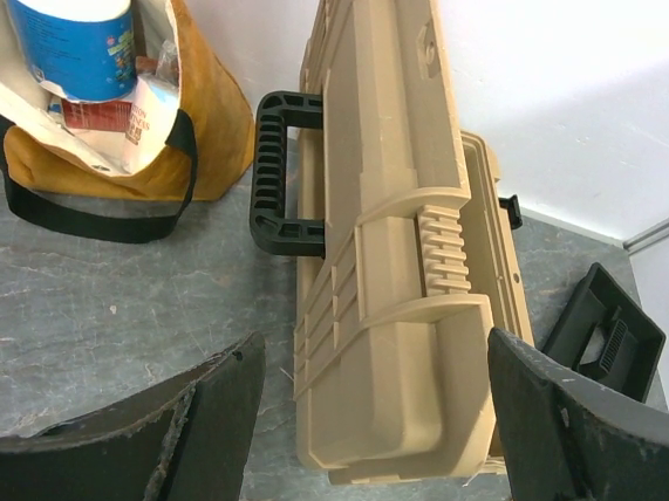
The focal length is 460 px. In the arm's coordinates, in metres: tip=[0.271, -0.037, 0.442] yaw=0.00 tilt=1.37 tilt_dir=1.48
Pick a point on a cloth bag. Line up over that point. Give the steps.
Cloth bag: pixel (206, 155)
Spot straight below the gripper: (207, 468)
Gap right in the picture ≈ -0.069 m
Gap up in the picture ≈ 0.291 m
Picture right, in the arm's axes = (cos(yaw), sin(yaw)) = (cos(0.00), sin(0.00)) = (1.000, 0.000)
Picture up, in the arm's axes = (-sin(yaw), cos(yaw)) = (0.000, 1.000)
Move = gap right * picture right + gap up * picture up = -0.069 * (1.000, 0.000) + 0.291 * (0.000, 1.000) = (-0.069, 0.291) m
Target = tip + move = (0.271, -0.037) + (-0.069, 0.291) = (0.202, 0.254) m
Distance to move = sqrt((-0.069)^2 + 0.291^2) = 0.299 m
Lined up already (within 0.02 m)? 0.299 >= 0.02, so no
